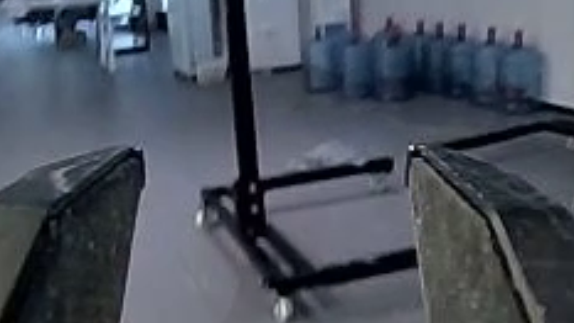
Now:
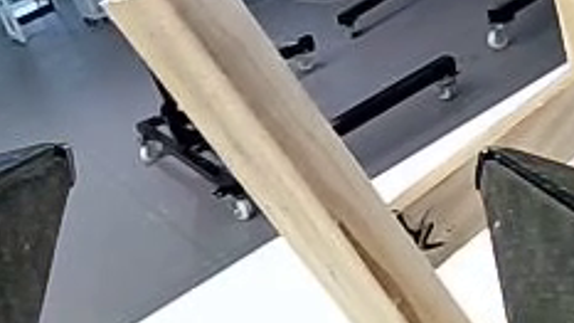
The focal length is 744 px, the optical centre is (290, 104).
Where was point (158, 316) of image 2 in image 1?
out of view
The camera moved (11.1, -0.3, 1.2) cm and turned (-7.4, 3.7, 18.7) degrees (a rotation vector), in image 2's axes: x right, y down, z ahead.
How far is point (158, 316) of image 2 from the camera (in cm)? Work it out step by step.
Match in image 1: out of view, so can't triangulate
Depth by eye ≈ 48.9 cm
